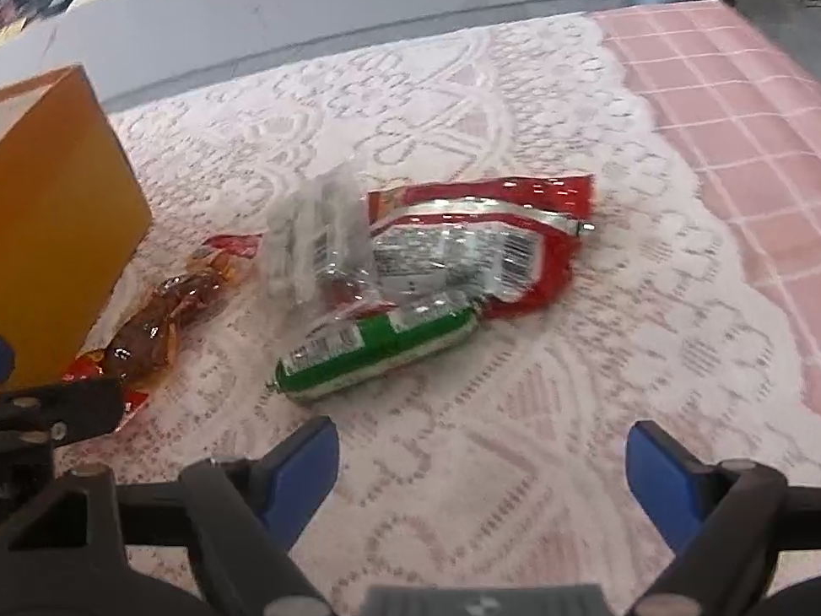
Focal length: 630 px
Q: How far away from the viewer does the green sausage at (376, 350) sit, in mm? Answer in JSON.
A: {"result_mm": 245}
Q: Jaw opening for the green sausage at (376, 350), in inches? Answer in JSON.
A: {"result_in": 1.0}
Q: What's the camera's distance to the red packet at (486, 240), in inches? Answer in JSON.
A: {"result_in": 10.7}
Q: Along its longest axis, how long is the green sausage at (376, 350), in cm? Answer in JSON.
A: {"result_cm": 8.8}
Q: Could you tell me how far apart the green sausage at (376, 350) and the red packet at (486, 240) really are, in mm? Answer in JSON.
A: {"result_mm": 67}
